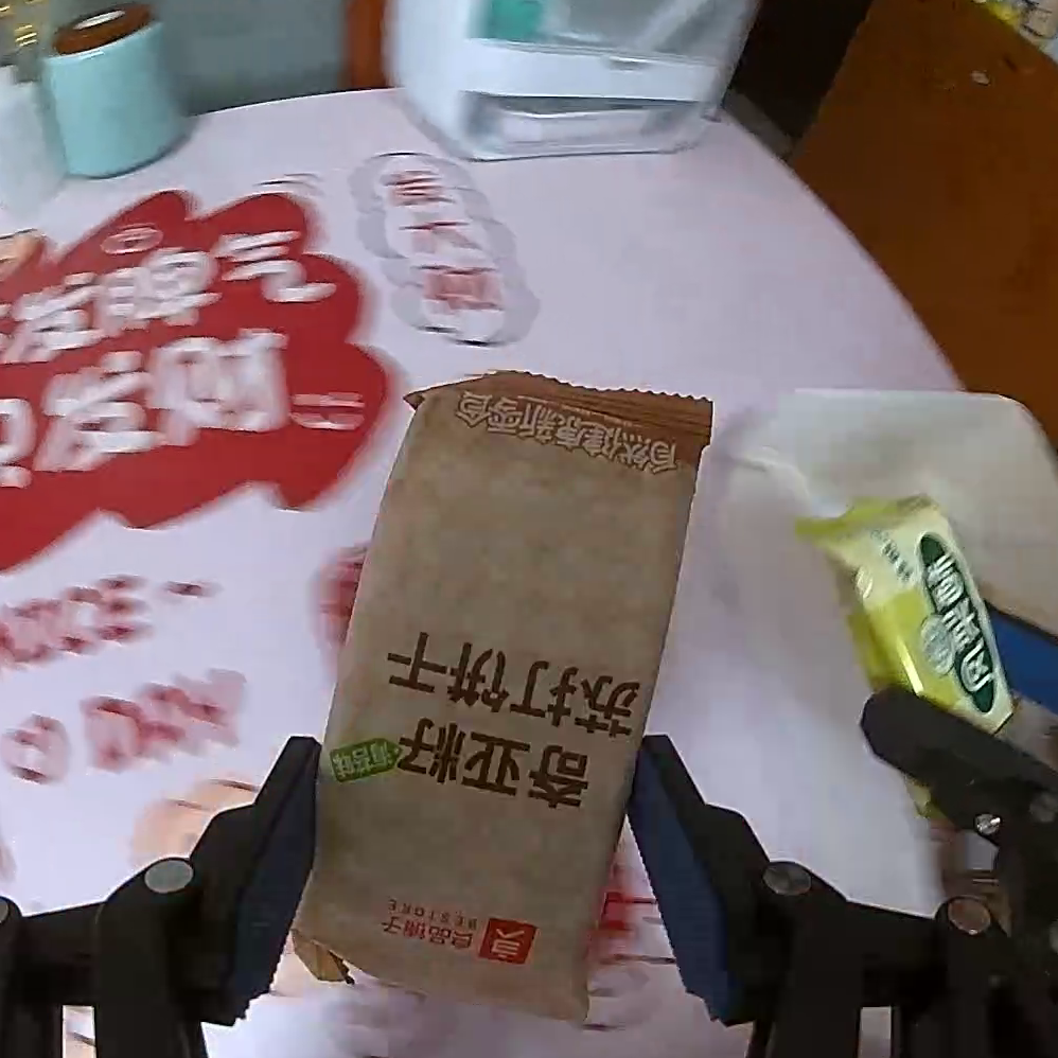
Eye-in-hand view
The nearer to the camera, of the beige cracker packet at pixel column 499, row 660 and the white container at pixel column 576, row 33, is the beige cracker packet.
From the image, the width of the beige cracker packet at pixel column 499, row 660 is estimated at 2 in.
The beige cracker packet at pixel column 499, row 660 lies at a distance from the white container at pixel column 576, row 33 of about 19 in.
